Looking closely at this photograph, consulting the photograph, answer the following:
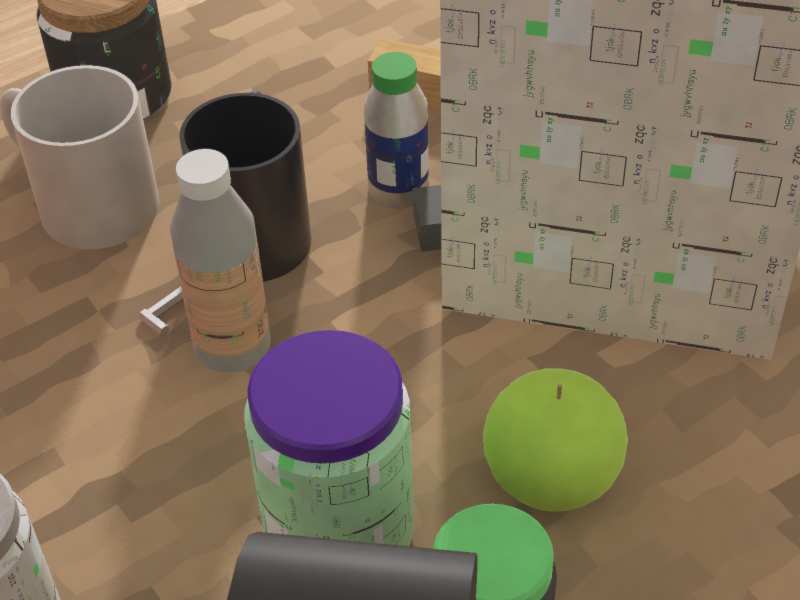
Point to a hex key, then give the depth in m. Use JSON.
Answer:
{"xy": [159, 310], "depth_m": 0.934}

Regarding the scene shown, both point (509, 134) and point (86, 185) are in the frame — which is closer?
point (509, 134)

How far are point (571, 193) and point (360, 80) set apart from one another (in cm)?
32.1

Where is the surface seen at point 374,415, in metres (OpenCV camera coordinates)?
(-0.013, 0.058, 0.707)

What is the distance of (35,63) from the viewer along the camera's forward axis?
99.28 inches

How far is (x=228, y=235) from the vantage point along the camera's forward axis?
2.704 feet

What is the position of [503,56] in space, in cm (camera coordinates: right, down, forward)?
(5.7, -13.4, 77.4)

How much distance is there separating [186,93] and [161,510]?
1.290 feet

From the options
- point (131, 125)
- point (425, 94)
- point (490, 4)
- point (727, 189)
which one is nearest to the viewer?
point (490, 4)

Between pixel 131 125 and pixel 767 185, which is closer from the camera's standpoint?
pixel 767 185

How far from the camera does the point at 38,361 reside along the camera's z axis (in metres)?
0.914

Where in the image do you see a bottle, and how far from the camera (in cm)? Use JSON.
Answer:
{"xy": [218, 265], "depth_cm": 83.3}

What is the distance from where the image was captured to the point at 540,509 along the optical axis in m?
0.807

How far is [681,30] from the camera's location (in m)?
0.735

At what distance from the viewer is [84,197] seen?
3.111 ft

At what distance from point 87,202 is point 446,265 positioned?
0.250 meters

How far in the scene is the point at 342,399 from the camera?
71.5cm

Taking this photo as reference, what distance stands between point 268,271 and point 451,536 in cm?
32.8

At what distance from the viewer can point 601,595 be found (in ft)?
2.575
